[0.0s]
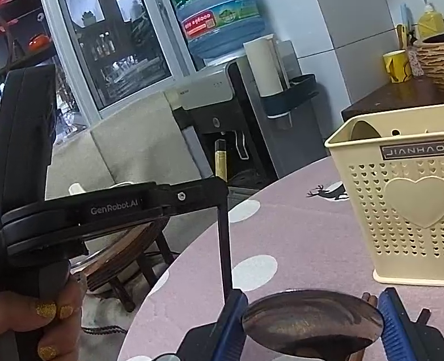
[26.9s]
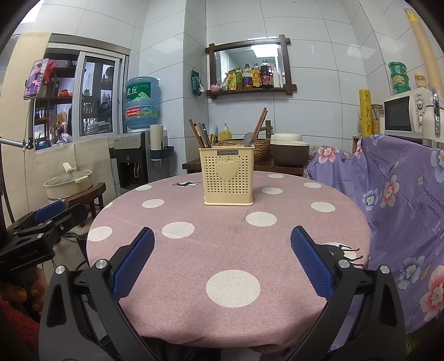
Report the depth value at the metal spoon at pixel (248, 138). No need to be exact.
Approx. 45 centimetres

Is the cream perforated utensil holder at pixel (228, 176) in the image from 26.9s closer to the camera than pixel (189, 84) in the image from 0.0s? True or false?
True

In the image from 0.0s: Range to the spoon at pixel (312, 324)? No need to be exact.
Approx. 10 centimetres

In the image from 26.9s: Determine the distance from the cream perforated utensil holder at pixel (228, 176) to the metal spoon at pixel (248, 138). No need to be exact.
Approx. 12 centimetres

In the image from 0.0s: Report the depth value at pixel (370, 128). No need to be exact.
Approx. 30 centimetres

